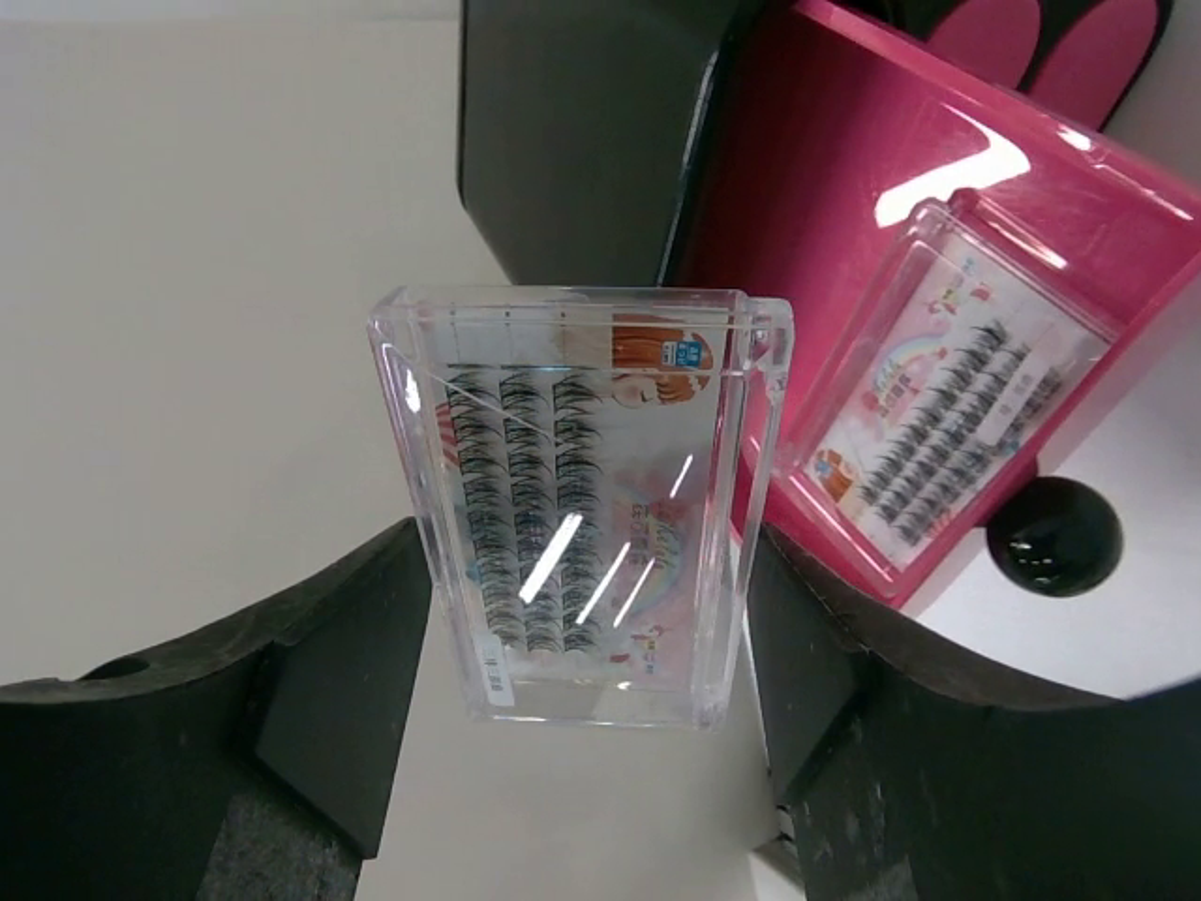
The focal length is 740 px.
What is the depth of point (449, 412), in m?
0.126
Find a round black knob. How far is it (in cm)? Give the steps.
Position in the image: (1057, 534)
Opposite edges: (1013, 495), (1100, 583)
Span in pixels = sqrt((1100 - 1013)**2 + (583 - 495)**2) = 124 px
Physical span ~ 2.9 cm
Depth = focal length * physical span / span in pixels = 740 * 2.9 / 124 = 17.3 cm
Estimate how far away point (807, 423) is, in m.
0.264
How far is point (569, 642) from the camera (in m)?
0.169
